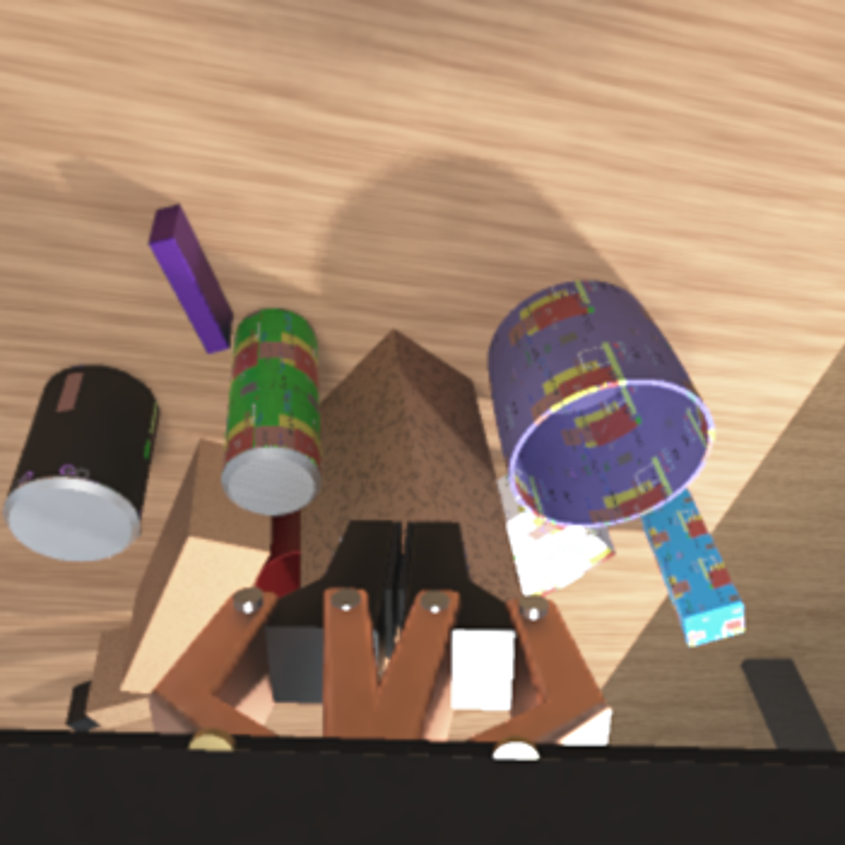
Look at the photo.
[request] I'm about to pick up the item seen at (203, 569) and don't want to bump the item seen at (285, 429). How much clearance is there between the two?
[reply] 0.077 meters
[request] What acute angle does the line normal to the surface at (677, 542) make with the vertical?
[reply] 90°
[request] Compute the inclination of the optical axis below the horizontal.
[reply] 47°
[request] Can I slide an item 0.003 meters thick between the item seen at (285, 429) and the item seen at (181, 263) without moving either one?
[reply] yes
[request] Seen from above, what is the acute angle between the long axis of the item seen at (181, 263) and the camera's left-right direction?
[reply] 77°
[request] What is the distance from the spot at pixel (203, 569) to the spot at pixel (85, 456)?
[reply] 0.117 meters
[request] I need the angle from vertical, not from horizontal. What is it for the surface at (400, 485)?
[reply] 0°
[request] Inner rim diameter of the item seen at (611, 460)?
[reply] 0.122 meters
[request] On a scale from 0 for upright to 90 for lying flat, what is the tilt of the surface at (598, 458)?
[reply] 2°
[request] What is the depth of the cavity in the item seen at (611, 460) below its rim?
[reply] 0.105 meters
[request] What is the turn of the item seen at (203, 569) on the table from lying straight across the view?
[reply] 63°
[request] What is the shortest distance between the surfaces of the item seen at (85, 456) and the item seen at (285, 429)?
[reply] 0.066 meters
